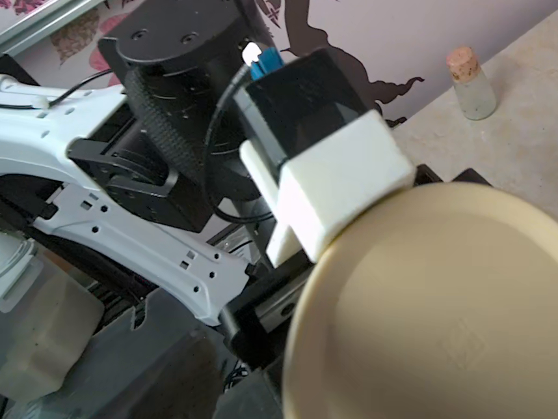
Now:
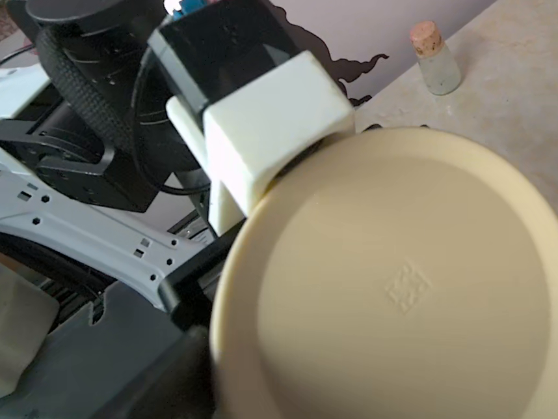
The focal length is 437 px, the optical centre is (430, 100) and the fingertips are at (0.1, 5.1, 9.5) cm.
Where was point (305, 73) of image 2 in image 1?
[373, 132]
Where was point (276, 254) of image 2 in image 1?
[342, 304]
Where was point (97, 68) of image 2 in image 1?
[174, 103]
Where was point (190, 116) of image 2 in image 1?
[265, 164]
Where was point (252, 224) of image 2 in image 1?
[320, 273]
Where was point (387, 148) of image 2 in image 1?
[444, 204]
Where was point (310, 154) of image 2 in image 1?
[374, 207]
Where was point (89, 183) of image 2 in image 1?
[152, 203]
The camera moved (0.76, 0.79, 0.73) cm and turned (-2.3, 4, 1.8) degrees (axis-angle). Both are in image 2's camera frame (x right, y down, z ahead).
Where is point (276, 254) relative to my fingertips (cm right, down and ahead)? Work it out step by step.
Same point in image 1: (342, 304)
Lens distortion: small
Without the rotation = (342, 304) rotated by (2.3, -4, -1.8) degrees = (318, 289)
Shift in x = 318 - 276 = 42 px
Pixels from centre = 318 - 430 = -112 px
Depth = (focal length × move right - pixels from centre × move ahead) / shift = (437 × 0.76 - (-112) × 0.73) / 42 = (332.12 - (-81.76)) / 42 = 413.88 / 42 = 9.9 cm
Right of the camera ≈ -3.5 cm
Down from the camera ≈ 3.2 cm
Offset = (right, down, depth) - fingertips = (-3.5, 3.2, 9.9) - (0.1, 5.1, 9.5) = (-3.6, -1.9, 0.4) cm
Between the fingers? maybe
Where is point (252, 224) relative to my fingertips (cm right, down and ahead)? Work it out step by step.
Same point in image 1: (320, 273)
Lens distortion: small
Without the rotation = (320, 273) rotated by (2.3, -4, -1.8) degrees = (294, 260)
Shift in x = 294 - 252 = 42 px
Pixels from centre = 294 - 430 = -136 px
Depth = (focal length × move right - pixels from centre × move ahead) / shift = (437 × 0.76 - (-136) × 0.73) / 42 = (332.12 - (-99.28)) / 42 = 431.4 / 42 = 10.3 cm
Right of the camera ≈ -4.2 cm
Down from the camera ≈ 2.7 cm
Offset = (right, down, depth) - fingertips = (-4.2, 2.7, 10.3) - (0.1, 5.1, 9.5) = (-4.3, -2.4, 0.8) cm
Between the fingers? no
